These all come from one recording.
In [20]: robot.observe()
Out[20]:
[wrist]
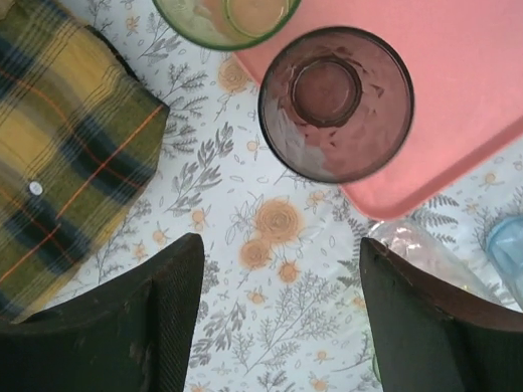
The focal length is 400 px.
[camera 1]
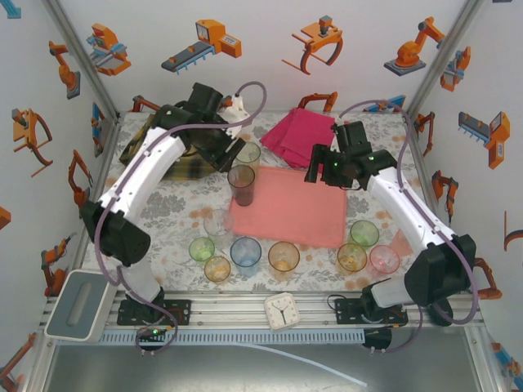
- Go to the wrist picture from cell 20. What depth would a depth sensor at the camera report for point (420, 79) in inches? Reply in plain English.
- It's 12.9 in away.
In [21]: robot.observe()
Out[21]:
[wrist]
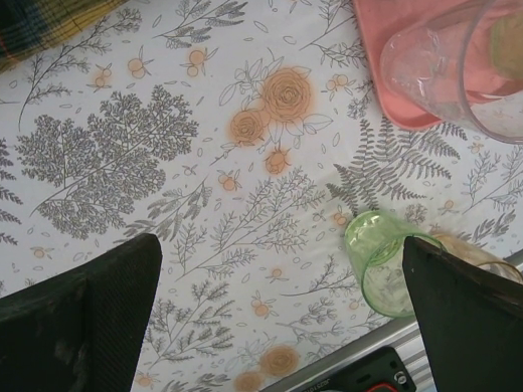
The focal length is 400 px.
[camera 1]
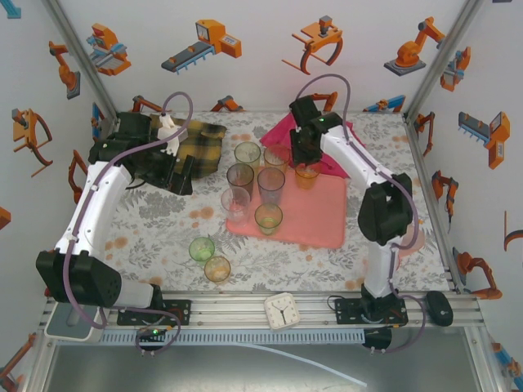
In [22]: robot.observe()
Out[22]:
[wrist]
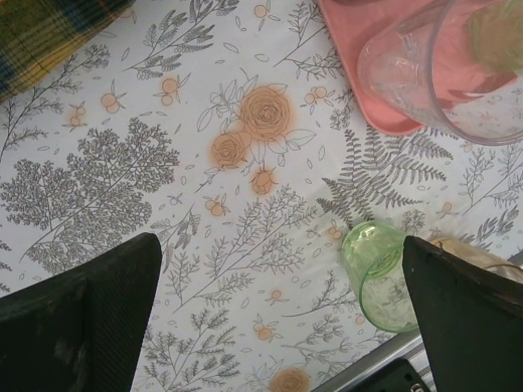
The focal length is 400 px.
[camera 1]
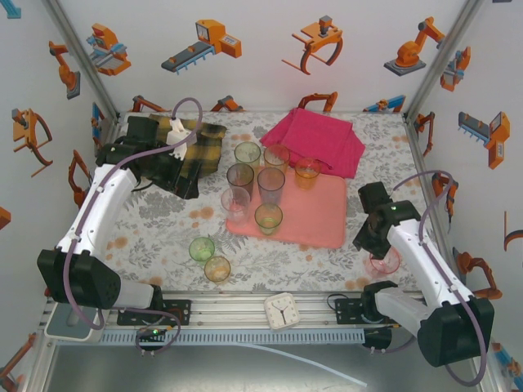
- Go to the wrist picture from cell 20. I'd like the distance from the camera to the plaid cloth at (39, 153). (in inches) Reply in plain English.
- It's about 13.8 in away.
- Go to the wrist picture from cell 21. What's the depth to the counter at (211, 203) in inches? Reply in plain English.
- Somewhere near 13.7 in.
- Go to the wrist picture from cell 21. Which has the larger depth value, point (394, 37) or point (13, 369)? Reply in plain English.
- It's point (394, 37).
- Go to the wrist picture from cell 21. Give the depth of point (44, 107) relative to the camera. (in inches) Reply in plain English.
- The depth is 12.3 in.
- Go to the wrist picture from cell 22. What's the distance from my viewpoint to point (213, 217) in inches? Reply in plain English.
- It's roughly 13.4 in from the lens.
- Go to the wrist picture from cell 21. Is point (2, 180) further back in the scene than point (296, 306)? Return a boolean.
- False
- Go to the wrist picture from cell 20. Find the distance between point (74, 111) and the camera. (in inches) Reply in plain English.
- I'd estimate 13.0 in.
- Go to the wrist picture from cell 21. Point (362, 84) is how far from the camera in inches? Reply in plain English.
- Around 12.9 in.
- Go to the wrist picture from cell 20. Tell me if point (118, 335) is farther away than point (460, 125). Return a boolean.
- False
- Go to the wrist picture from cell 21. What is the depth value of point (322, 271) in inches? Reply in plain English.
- Maybe 14.9 in.
